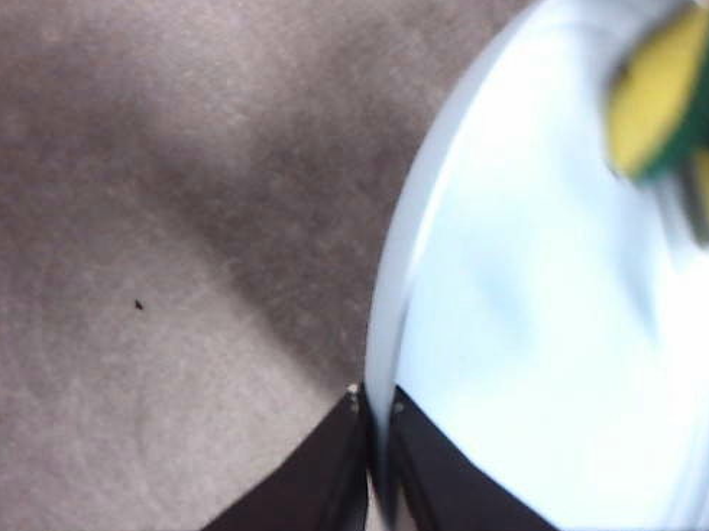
(1) Which one is more distant from the lens: the spot at pixel (261, 132) or the spot at pixel (345, 455)?
Solution: The spot at pixel (261, 132).
(2) What distance is the spot at pixel (530, 203) from the camera at, in mm?
Solution: 161 millimetres.
(3) What's the range from the camera to the spot at pixel (256, 468), in mm?
Solution: 247 millimetres.
(4) I need to know: is the spot at pixel (363, 313) over 110 millimetres from the camera?
Solution: Yes.
(5) Find the real distance, not the image one, between the spot at pixel (256, 468) and the spot at pixel (363, 313). Use mm.
Solution: 72 millimetres.
(6) Is the spot at pixel (682, 376) nearer to the camera than the spot at pixel (71, 151), or the other way round?
Solution: The spot at pixel (682, 376).
(7) Taking depth into account, what's the distance between the spot at pixel (71, 151) and the spot at pixel (530, 203), in mm?
Solution: 173 millimetres.
(8) Please estimate how far the spot at pixel (261, 132) lies from the spot at pixel (682, 376). Use mm.
Solution: 178 millimetres.
